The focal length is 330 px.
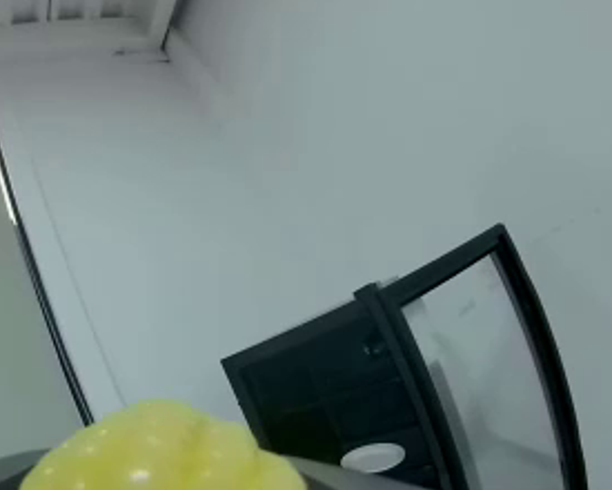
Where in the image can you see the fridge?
(352,393)

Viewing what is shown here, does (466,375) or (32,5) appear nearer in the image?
(466,375)

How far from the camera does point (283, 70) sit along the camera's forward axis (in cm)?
134.3

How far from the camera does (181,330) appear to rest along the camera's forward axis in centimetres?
106.5

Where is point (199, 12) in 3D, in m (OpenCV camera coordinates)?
(-0.450, -1.211, 1.529)

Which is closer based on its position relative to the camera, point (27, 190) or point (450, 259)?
point (450, 259)

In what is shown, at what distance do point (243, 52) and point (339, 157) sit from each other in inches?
26.36

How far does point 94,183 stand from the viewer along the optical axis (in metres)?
1.12

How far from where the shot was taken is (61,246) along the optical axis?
0.94m

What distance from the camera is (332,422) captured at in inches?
36.65

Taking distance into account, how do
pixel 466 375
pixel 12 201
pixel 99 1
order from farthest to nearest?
pixel 99 1, pixel 12 201, pixel 466 375

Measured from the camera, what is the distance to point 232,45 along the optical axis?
1.47 meters

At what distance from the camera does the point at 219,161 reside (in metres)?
1.54

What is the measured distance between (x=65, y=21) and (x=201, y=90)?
2.770 feet

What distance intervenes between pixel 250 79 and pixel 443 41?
0.82 meters

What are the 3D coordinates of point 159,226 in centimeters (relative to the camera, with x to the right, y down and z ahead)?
(-54.6, -8.3, 119.8)

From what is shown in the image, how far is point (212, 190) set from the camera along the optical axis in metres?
1.43

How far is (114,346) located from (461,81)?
1.31 metres
